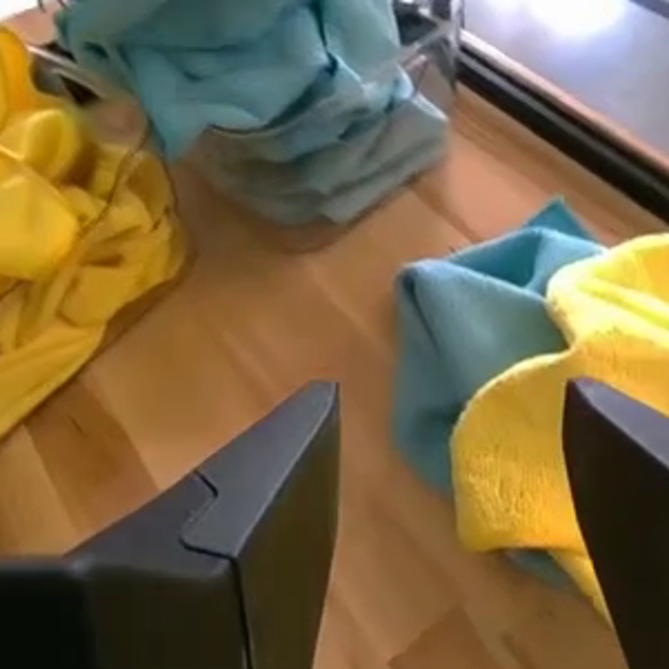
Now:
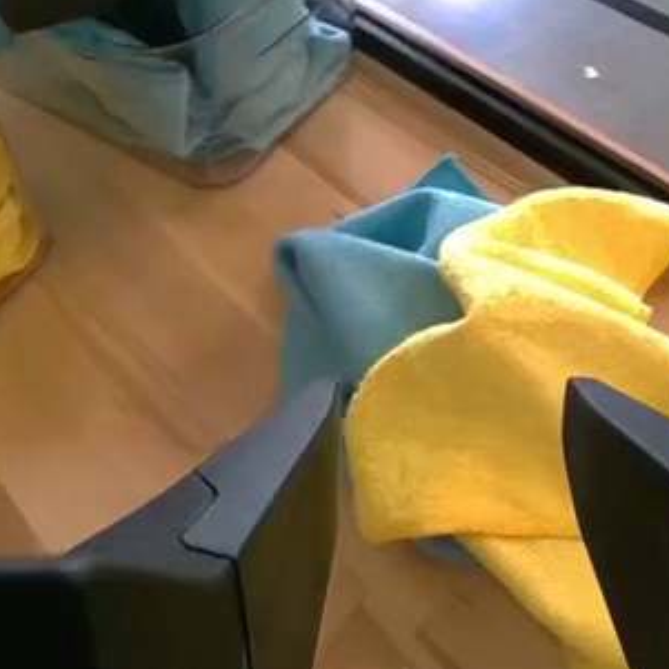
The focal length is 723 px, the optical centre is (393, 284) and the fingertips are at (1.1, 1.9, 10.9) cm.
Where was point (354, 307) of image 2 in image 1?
[466, 335]
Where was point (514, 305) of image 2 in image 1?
[614, 342]
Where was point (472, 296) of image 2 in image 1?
[576, 331]
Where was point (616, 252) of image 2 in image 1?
out of view
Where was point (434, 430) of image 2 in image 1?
[533, 450]
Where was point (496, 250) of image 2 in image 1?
[599, 289]
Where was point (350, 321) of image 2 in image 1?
[461, 347]
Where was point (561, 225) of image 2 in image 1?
[662, 269]
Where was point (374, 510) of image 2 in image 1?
[474, 520]
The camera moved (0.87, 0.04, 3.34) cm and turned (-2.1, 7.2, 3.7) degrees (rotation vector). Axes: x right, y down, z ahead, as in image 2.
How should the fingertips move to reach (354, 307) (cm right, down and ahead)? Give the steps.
In image 1: (466, 335)
Lens distortion: small
Without the rotation = (466, 335) rotated by (2.1, -7.2, -3.7) degrees = (377, 306)
Parallax in x = 377 - 354 = 23 px
Pixels from centre = 377 - 393 = -16 px
Depth = (focal length * move right - pixels from centre * move ahead) / parallax = (723 * 0.87 - (-16) * 3.34) / 23 = (629.01 - (-53.44)) / 23 = 682.45 / 23 = 29.7 cm
Right of the camera = (x - centre x) * depth / focal length = (354 - 393) * 29.7 / 723 = -1.6 cm
Down from the camera = (y - centre y) * depth / focal length = (307 - 284) * 29.7 / 723 = 0.9 cm
From the fingertips = (right, down, depth) - fingertips = (-1.6, 0.9, 29.7) - (1.1, 1.9, 10.9) = (-2.7, -1.0, 18.8) cm
Between the fingers? no
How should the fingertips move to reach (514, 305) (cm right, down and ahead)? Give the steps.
In image 1: (614, 342)
Lens distortion: small
Without the rotation = (614, 342) rotated by (2.1, -7.2, -3.7) degrees = (520, 303)
Parallax in x = 520 - 514 = 6 px, too small to triangulate
Depth by eye ~ 26.4 cm
Right of the camera = (x - centre x) * depth / focal length = (514 - 393) * 26.4 / 723 = 4.4 cm
Down from the camera = (y - centre y) * depth / focal length = (305 - 284) * 26.4 / 723 = 0.8 cm
From the fingertips = (right, down, depth) - fingertips = (4.4, 0.8, 26.4) - (1.1, 1.9, 10.9) = (3.3, -1.1, 15.5) cm
Between the fingers? no
